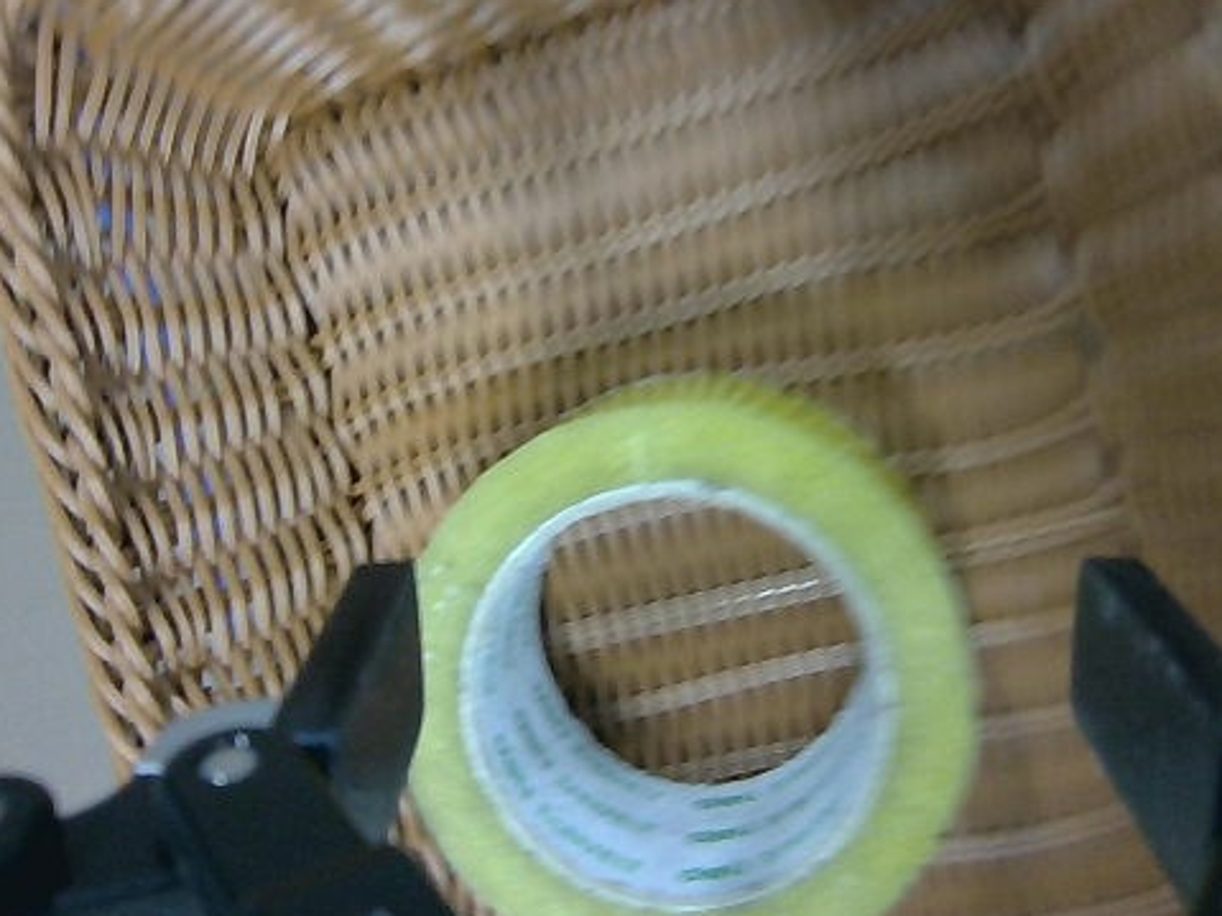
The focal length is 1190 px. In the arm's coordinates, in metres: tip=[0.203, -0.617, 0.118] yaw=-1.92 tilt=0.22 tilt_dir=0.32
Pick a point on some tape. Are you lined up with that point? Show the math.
Tape: pixel (557, 830)
Where the gripper would land: (776, 512)
Gap right in the image ~ -0.045 m
Gap up in the image ~ -0.069 m
Image right, in the arm's axes = (cos(yaw), sin(yaw)) = (cos(-1.92), sin(-1.92)) = (-0.342, -0.940)
Image up, in the arm's axes = (-sin(yaw), cos(yaw)) = (0.940, -0.342)
Move = gap right * image right + gap up * image up = -0.045 * (-0.342, -0.940) + (-0.069) * (0.940, -0.342) = (-0.049, 0.066) m
Target = tip + move = (0.203, -0.617) + (-0.049, 0.066) = (0.154, -0.551) m
Length of the move = sqrt((-0.049)**2 + 0.066**2) = 0.082 m
Lined up (within 0.02 m)? 0.082 >= 0.02, so no
